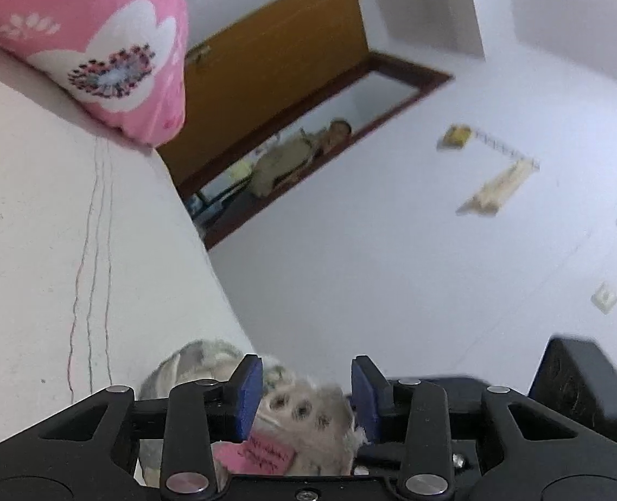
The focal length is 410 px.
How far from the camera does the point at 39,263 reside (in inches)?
9.72

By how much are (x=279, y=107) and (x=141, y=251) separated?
7.960 feet

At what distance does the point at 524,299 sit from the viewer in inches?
52.31

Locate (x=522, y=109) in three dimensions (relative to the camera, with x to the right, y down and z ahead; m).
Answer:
(1.162, -0.786, 1.902)

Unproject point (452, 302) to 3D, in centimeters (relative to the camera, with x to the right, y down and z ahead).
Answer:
(53.8, 19.0, 144.2)

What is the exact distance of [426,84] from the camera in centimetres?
239.5

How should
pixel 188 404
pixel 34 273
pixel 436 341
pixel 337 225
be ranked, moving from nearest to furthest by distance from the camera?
pixel 188 404
pixel 34 273
pixel 436 341
pixel 337 225

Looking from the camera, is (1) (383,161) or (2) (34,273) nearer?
(2) (34,273)

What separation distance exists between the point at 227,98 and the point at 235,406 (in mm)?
2576

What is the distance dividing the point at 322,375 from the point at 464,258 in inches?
28.34

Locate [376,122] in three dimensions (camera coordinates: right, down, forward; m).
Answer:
(0.395, -0.748, 2.254)

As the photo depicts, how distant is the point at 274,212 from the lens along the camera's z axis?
2.116m

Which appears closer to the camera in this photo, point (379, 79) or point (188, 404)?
point (188, 404)

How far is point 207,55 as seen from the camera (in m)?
2.117

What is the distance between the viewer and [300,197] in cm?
211.2

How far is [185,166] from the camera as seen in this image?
2.612m

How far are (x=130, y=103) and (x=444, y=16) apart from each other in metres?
2.623

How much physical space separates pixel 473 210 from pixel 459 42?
1.542 metres

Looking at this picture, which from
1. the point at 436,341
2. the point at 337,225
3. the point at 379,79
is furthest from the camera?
the point at 379,79

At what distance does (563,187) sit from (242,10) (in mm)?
2001

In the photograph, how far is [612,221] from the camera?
1345 millimetres

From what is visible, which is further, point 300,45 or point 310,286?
point 300,45

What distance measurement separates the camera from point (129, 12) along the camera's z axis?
36.8 centimetres
